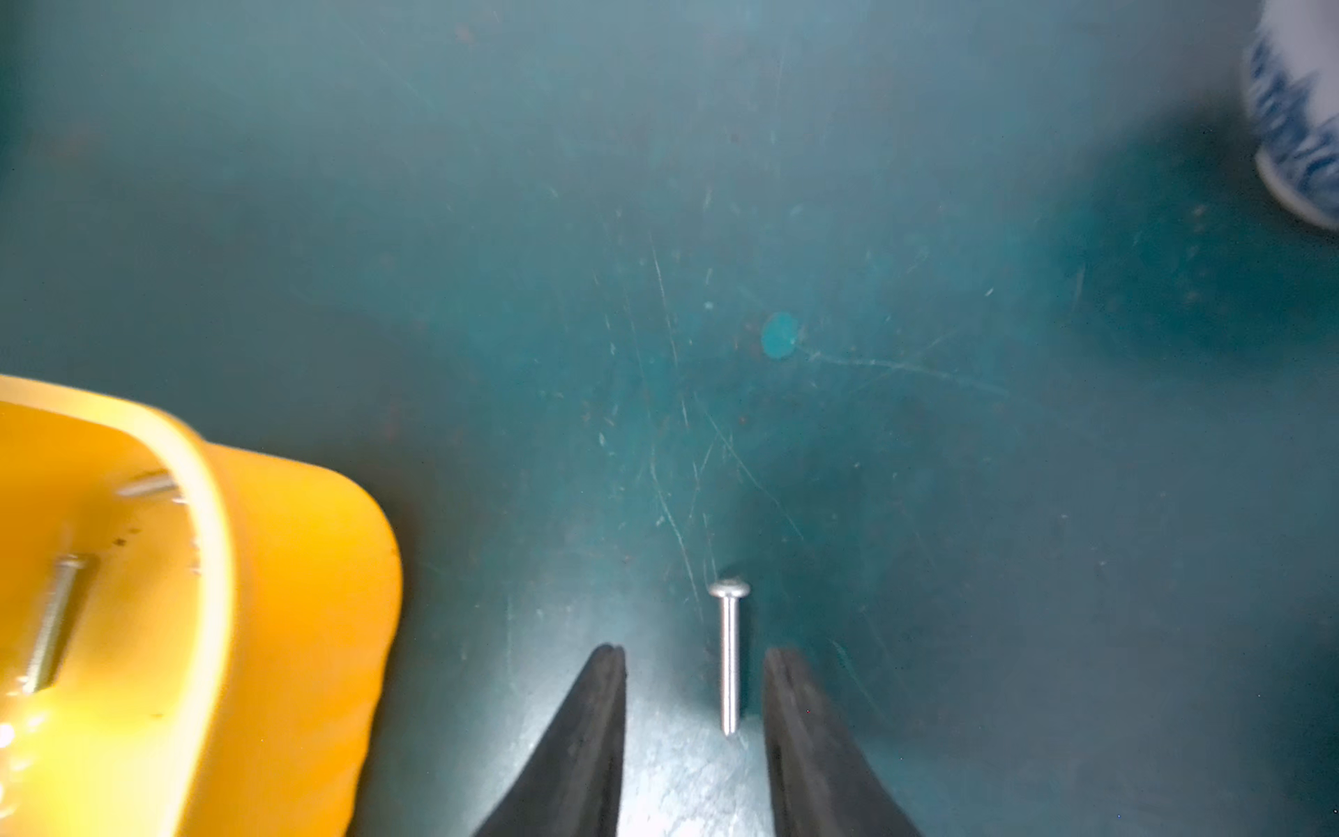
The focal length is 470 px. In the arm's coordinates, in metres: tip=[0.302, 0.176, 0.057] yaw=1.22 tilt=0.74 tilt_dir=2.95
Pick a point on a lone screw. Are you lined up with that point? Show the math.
Lone screw: at (729, 653)
Going straight down, the gripper lands at: (698, 639)
Error right in the image ≈ 0.010 m
Error up in the image ≈ -0.003 m
Image right, in the arm's axes = (cos(yaw), sin(yaw)) = (cos(1.22), sin(1.22)) = (0.344, 0.939)
Image up, in the arm's axes = (-sin(yaw), cos(yaw)) = (-0.939, 0.344)
Move = error right × image right + error up × image up = 0.010 × (0.344, 0.939) + (-0.003) × (-0.939, 0.344) = (0.006, 0.008) m
Goal = tip + move = (0.302, 0.176) + (0.006, 0.008) = (0.308, 0.184) m
Length of the move = √(0.006² + 0.008²) = 0.010 m
Lined up (within 0.02 m)? 0.010 < 0.02, so yes
